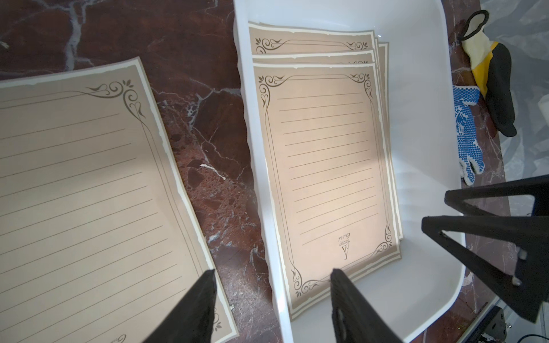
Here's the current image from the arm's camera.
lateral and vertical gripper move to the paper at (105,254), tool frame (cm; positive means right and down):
[-14, 4]
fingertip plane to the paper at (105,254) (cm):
5
